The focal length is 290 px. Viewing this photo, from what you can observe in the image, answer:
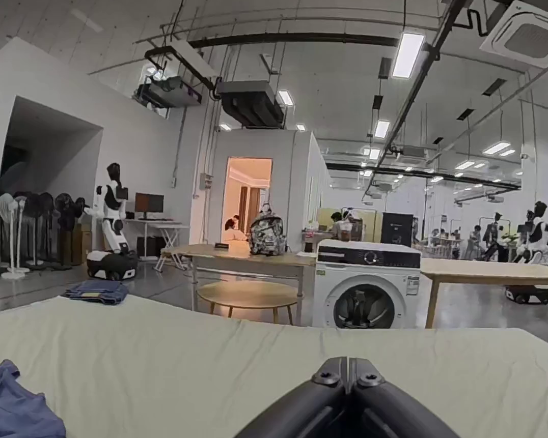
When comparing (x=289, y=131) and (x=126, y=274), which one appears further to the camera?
(x=289, y=131)

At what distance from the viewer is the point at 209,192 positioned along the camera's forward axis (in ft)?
23.15

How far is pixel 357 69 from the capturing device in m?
7.01

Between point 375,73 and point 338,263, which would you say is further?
point 375,73

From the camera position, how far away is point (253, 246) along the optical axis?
1902 mm

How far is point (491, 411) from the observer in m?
0.41

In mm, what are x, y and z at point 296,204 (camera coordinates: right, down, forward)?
(500, -326, 6621)

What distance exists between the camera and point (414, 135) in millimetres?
8109

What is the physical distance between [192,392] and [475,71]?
8340 millimetres

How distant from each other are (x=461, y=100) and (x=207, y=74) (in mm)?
7342

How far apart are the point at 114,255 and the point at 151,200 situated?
2216 millimetres

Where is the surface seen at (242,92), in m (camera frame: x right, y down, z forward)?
(-0.707, -2.436, 5.367)

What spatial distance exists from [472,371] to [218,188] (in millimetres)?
6846

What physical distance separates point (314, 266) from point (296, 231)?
195.83 inches

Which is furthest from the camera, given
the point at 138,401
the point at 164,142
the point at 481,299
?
the point at 164,142

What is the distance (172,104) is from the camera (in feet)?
20.69

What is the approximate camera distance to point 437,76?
249.48 inches

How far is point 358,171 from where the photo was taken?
8.11 metres

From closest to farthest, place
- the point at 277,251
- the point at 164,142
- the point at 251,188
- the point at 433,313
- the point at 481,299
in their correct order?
the point at 433,313 → the point at 277,251 → the point at 481,299 → the point at 164,142 → the point at 251,188

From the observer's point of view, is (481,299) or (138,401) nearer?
(138,401)

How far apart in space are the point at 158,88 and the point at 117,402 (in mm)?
6230

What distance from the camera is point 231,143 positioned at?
706.8 cm

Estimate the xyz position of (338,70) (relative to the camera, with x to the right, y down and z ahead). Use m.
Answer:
(1.588, -4.143, 7.239)
